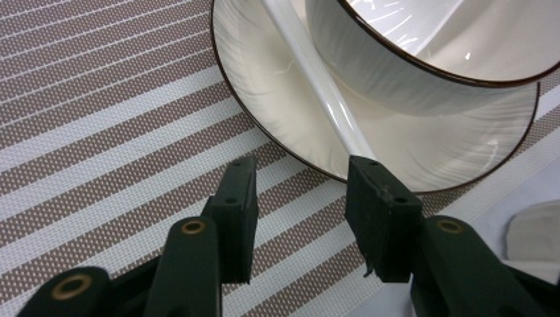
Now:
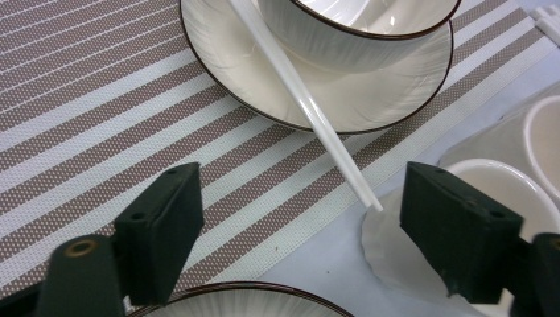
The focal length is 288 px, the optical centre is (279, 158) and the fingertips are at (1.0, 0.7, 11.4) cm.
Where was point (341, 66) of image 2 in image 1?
[397, 105]
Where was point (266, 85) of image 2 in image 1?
[306, 118]
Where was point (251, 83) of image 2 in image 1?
[288, 116]
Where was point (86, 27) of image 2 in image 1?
[101, 33]
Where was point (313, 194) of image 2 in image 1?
[352, 258]
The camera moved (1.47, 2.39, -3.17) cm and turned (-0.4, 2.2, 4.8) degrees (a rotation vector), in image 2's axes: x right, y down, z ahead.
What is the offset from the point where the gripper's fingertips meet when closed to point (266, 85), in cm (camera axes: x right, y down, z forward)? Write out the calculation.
In image 1: (306, 118)
Lens distortion: small
Corrected for the turn = (306, 118) rotated by (0.4, -2.2, -4.8) degrees = (291, 114)
Disparity in y = 114 - 85 = 29 px
Pixels from centre = 114 - 158 = -44 px
Depth = (focal length * move down - pixels from centre * move ahead) / disparity = (288 * 2.39 - (-44) * (-3.17)) / 29 = (688.32 - 139.48) / 29 = 548.84 / 29 = 18.9 cm
Right of the camera = (x - centre x) * depth / focal length = (266 - 279) * 18.9 / 288 = -0.9 cm
Down from the camera = (y - centre y) * depth / focal length = (85 - 158) * 18.9 / 288 = -4.8 cm
From the fingertips = (right, down, depth) - fingertips = (-0.9, -4.8, 18.9) - (1.0, 0.7, 11.4) = (-1.9, -5.5, 7.5) cm
Would the fingertips close on that exact spot? no
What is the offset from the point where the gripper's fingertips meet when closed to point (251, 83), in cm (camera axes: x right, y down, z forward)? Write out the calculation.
In image 1: (288, 116)
Lens distortion: small
Corrected for the turn = (288, 116) rotated by (0.4, -2.2, -4.8) degrees = (273, 114)
Disparity in y = 114 - 83 = 31 px
Pixels from centre = 114 - 158 = -44 px
Depth = (focal length * move down - pixels from centre * move ahead) / disparity = (288 * 2.39 - (-44) * (-3.17)) / 31 = (688.32 - 139.48) / 31 = 548.84 / 31 = 17.7 cm
Right of the camera = (x - centre x) * depth / focal length = (251 - 279) * 17.7 / 288 = -1.7 cm
Down from the camera = (y - centre y) * depth / focal length = (83 - 158) * 17.7 / 288 = -4.6 cm
From the fingertips = (right, down, depth) - fingertips = (-1.7, -4.6, 17.7) - (1.0, 0.7, 11.4) = (-2.7, -5.3, 6.3) cm
Would the fingertips close on that exact spot? no
